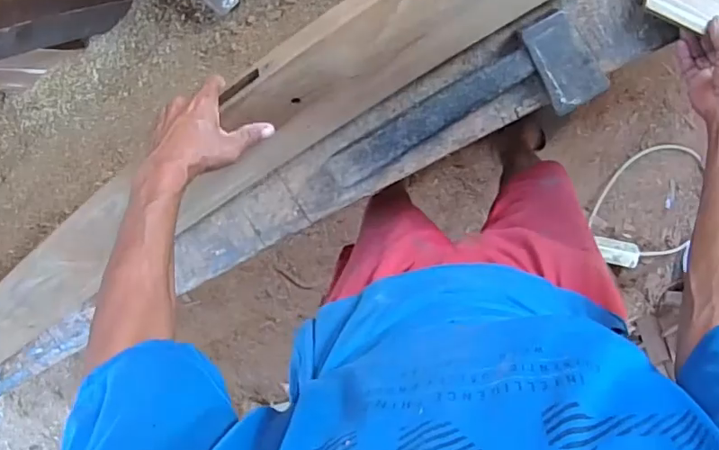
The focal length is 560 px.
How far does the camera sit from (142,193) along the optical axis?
1.611ft

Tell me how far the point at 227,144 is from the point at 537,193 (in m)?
0.451

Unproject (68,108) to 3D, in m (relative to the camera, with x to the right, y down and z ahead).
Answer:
(-0.621, -0.260, 1.063)

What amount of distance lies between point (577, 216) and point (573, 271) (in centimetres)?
12.7

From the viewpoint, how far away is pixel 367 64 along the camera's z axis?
0.561m

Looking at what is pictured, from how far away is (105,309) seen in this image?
438 millimetres

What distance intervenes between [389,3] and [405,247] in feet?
1.063

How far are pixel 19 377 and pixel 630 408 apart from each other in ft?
3.436

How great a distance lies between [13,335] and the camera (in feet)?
2.685

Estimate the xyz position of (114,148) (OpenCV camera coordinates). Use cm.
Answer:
(-52.2, -17.0, 110.3)

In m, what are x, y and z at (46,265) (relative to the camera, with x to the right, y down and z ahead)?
(-0.443, 0.054, 0.698)

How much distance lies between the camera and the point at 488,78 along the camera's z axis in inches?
22.94

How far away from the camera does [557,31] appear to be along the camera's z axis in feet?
1.786

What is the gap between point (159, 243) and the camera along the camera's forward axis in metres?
0.481

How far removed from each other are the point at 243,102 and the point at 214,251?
254 mm

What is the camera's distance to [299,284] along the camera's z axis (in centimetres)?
149.2

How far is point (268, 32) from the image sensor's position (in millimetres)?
1028

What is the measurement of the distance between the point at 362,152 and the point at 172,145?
215 mm
